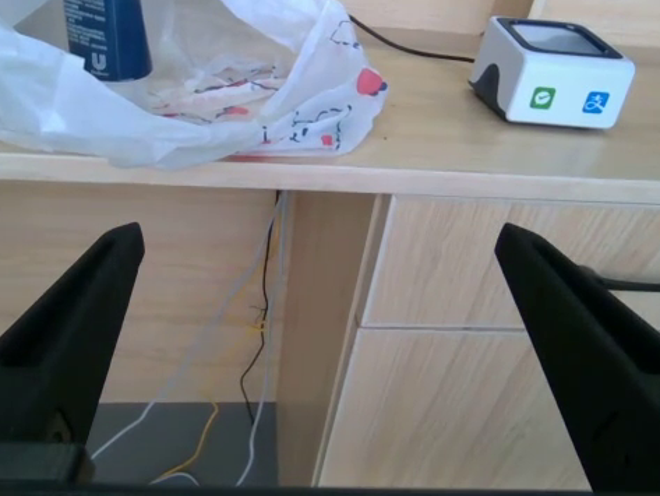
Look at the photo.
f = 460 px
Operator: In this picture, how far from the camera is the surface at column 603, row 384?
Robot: about 90 mm
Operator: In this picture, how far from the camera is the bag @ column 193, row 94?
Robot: about 381 mm
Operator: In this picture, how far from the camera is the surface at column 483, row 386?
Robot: about 479 mm
